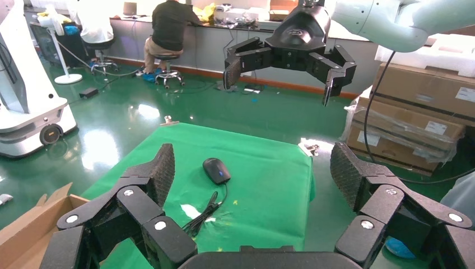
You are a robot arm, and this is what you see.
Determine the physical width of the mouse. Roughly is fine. 63mm.
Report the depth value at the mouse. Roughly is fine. 726mm.
